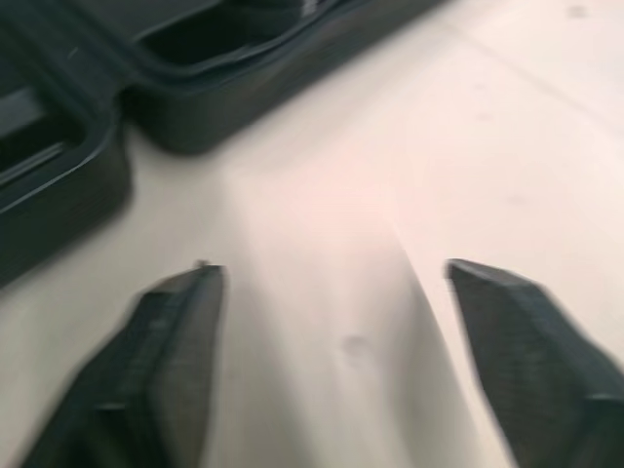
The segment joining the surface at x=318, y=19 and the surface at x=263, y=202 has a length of 6.6 centimetres.
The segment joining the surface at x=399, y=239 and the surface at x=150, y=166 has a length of 8.2 centimetres.
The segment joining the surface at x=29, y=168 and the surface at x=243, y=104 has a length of 6.3 centimetres.
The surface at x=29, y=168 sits 10.5 centimetres from the camera.
